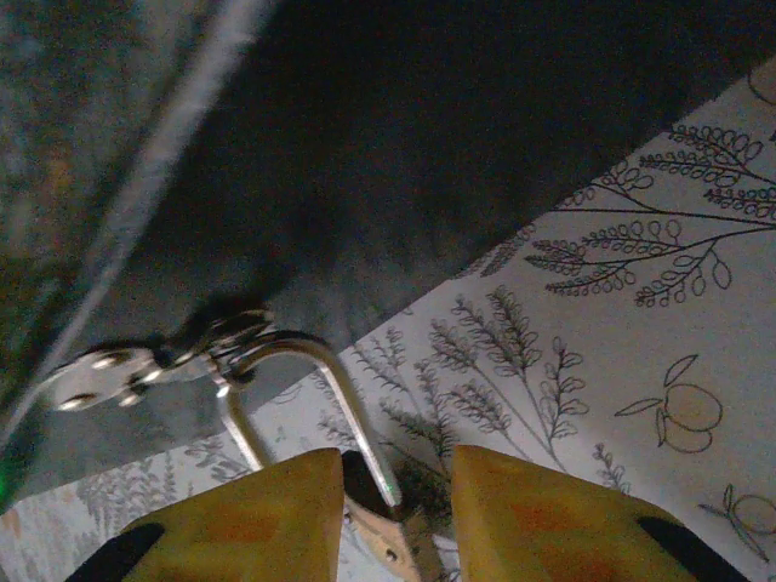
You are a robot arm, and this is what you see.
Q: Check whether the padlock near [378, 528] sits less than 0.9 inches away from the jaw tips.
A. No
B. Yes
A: A
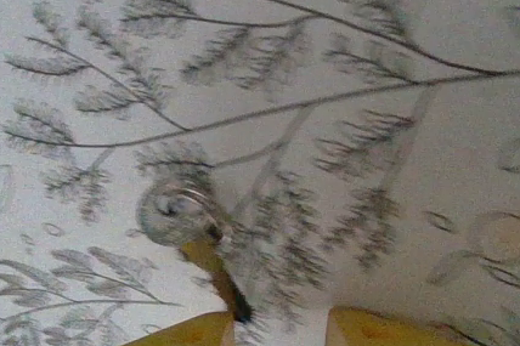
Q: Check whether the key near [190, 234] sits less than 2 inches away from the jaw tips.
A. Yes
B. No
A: A
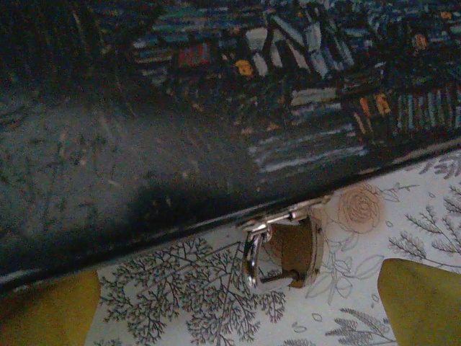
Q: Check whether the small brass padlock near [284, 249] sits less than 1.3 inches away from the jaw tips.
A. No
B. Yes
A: A
